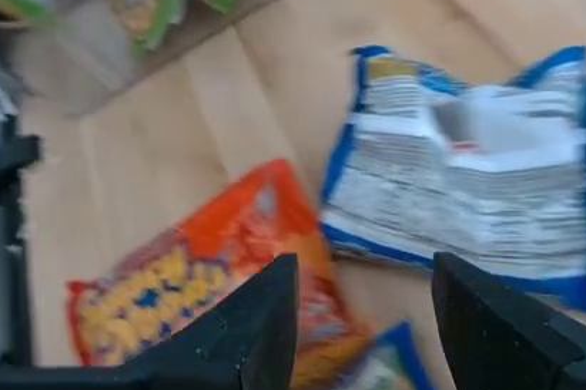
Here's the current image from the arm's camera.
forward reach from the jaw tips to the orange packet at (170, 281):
9.8 centimetres
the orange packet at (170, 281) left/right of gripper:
left
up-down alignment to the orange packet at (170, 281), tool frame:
6.4 centimetres down
